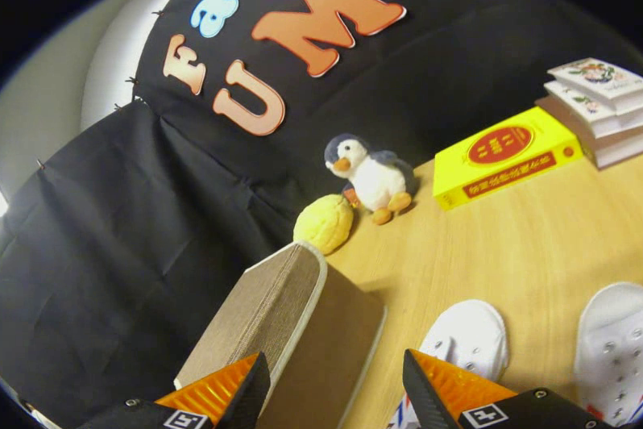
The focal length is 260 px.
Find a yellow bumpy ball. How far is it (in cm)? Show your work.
Position in the image: (325, 224)
Edge pixels: (302, 210), (350, 233)
Size in pixels = √((350 − 302)² + (233 − 210)²) = 53 px
Physical size ≈ 13.0 cm
Distance = focal length × physical size ÷ size in pixels = 260 × 13.0 ÷ 53 = 63.8 cm
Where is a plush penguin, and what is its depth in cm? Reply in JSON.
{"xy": [374, 177], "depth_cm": 51.5}
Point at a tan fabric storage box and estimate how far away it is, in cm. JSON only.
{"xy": [325, 366], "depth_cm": 25.9}
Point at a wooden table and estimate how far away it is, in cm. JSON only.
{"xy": [534, 247], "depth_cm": 23.6}
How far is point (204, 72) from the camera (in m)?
0.672
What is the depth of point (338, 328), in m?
0.288
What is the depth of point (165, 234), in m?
0.926
